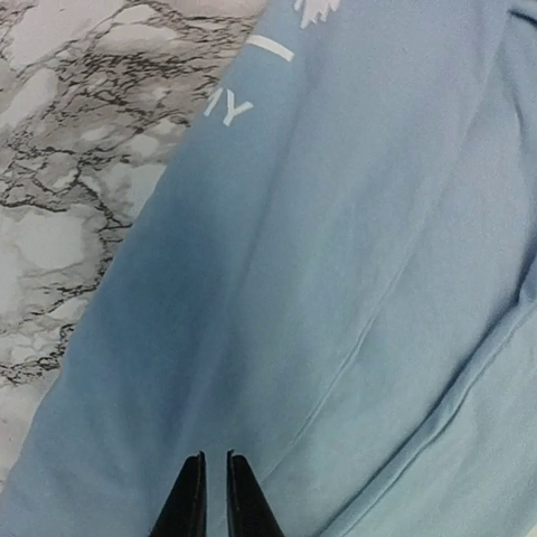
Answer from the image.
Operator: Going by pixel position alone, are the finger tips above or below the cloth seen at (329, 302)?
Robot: Below.
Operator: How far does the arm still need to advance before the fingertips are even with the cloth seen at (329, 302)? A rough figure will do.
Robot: Approximately 2 inches.
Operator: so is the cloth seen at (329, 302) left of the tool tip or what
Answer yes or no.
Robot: no
